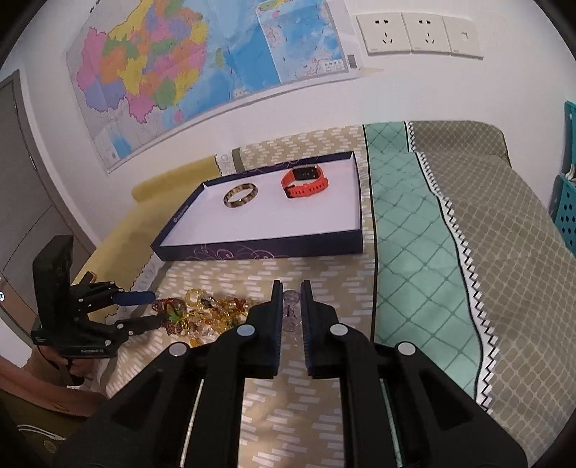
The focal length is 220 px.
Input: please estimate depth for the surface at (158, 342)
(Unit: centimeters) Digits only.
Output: 19.3
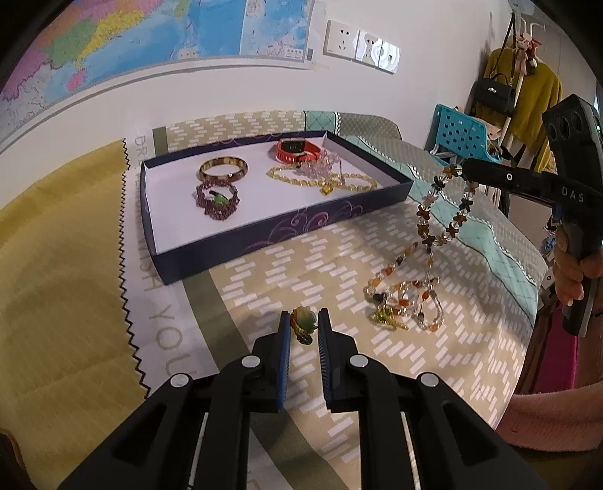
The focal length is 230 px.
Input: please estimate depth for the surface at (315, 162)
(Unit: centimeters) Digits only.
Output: 27.9
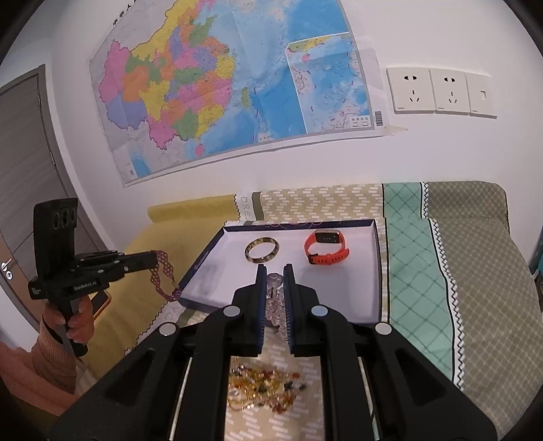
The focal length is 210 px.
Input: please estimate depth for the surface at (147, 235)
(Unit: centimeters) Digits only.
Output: 57.6
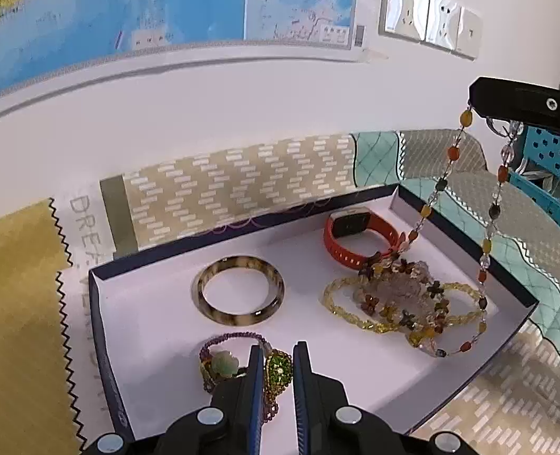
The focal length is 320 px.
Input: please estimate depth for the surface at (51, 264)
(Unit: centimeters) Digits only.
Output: 25.0
